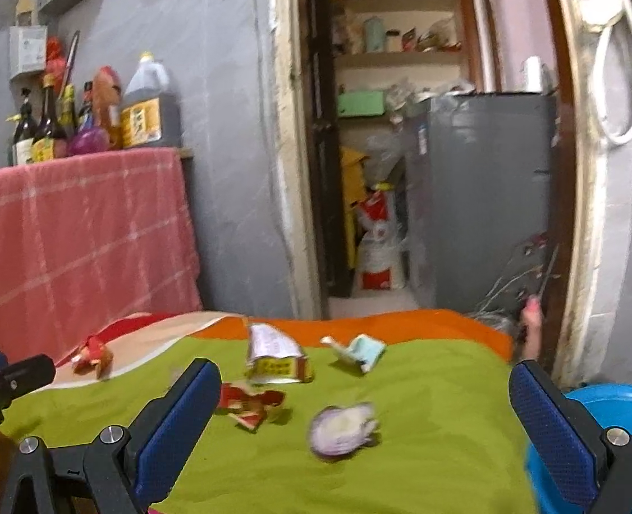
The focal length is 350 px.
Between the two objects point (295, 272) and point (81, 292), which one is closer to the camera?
point (81, 292)

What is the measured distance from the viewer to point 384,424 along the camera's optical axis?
212mm

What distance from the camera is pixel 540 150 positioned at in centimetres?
92.4

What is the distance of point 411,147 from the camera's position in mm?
1291

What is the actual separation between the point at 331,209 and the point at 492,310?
0.833 metres

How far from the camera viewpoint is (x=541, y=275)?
925mm

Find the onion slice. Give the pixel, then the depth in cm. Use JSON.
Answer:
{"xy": [343, 429], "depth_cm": 20.5}

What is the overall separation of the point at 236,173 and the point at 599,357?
1076 millimetres

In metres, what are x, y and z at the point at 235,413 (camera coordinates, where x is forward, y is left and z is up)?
(0.258, 0.069, -0.126)

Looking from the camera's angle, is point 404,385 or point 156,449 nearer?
point 156,449

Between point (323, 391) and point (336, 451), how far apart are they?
0.080 m

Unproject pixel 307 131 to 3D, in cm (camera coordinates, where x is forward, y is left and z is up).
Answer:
(76.4, 2.4, 28.9)

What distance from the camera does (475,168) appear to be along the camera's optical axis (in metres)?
0.983

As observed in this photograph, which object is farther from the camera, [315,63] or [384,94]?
[384,94]

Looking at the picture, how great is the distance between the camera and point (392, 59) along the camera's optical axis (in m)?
1.726

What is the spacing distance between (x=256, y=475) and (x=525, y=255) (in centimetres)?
109.9

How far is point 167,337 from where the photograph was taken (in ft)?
1.211

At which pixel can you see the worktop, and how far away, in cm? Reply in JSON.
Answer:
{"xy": [420, 477], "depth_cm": 15.9}

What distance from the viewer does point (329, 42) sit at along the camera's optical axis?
1426 mm
